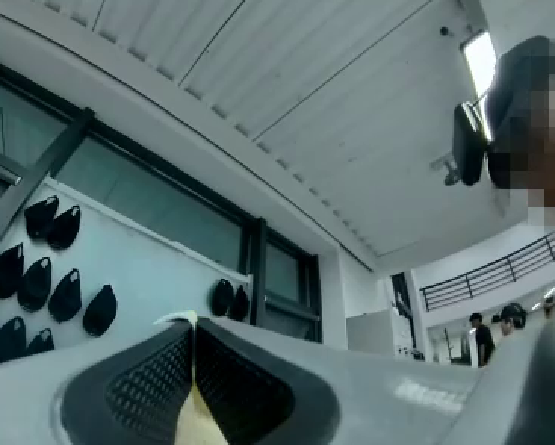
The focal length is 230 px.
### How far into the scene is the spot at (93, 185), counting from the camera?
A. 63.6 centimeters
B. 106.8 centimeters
B

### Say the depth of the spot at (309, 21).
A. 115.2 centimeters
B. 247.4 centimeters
A

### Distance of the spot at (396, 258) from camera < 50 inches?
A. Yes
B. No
B

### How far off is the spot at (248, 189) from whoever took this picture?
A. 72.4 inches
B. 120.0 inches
A

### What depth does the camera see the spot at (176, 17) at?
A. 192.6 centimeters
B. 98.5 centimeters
B

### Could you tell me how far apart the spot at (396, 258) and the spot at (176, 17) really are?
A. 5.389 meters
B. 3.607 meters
B

